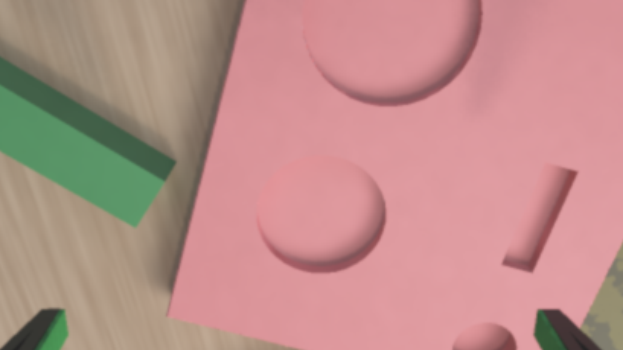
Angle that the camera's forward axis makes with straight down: 22°
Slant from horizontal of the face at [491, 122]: 0°
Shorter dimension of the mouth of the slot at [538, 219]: 0.3 in
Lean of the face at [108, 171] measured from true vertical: 90°
